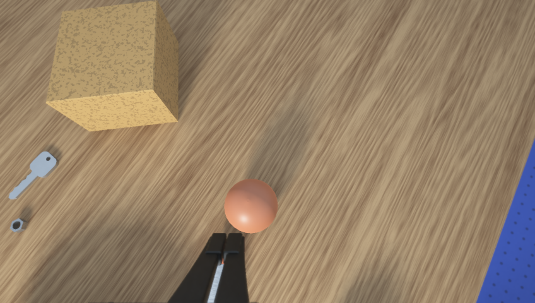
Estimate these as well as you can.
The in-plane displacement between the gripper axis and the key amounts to 181 mm to the left and 2 mm up.
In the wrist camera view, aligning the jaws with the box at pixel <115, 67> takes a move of 97 mm to the left and 88 mm up.
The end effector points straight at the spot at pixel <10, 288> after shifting 180 mm to the left and 79 mm down.
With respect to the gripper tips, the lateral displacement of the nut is 188 mm to the left.
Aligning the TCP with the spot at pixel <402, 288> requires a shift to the right.
